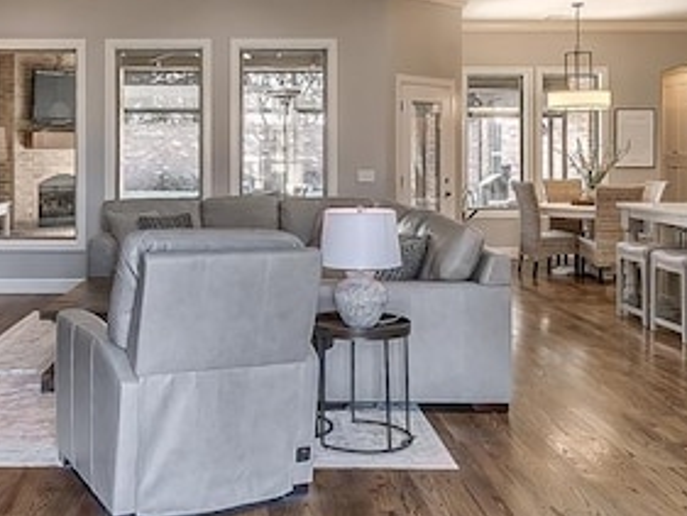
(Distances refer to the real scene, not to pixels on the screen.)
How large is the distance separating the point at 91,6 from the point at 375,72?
2722 millimetres

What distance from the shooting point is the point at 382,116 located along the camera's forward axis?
832 cm

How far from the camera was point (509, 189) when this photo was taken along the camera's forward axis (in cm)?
1114

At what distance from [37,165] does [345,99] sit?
3.01 meters

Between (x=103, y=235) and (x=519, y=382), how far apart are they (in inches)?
157

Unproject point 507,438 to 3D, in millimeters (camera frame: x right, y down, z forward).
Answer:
(750, 819, 4263)

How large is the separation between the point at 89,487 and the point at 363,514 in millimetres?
1046

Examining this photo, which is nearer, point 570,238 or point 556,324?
point 556,324

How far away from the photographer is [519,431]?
172 inches

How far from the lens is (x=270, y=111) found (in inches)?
332

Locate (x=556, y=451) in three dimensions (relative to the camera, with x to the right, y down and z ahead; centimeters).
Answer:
(93, 84, 409)

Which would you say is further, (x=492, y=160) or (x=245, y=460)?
(x=492, y=160)

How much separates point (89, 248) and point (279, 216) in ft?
5.38

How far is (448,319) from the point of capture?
15.2 ft

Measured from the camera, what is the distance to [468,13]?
9.96 meters

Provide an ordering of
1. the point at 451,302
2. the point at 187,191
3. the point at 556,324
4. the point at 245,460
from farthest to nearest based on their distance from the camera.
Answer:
the point at 187,191 → the point at 556,324 → the point at 451,302 → the point at 245,460

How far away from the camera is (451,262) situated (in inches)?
186

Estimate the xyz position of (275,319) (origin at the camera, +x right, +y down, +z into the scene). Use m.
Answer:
(-0.25, 0.21, 3.26)

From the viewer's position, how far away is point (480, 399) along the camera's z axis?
4687mm

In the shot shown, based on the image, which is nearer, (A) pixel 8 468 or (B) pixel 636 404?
(A) pixel 8 468

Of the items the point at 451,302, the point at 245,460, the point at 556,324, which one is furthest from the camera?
the point at 556,324

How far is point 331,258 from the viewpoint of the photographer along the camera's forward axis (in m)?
3.74

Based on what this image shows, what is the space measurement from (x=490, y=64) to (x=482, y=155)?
1105mm
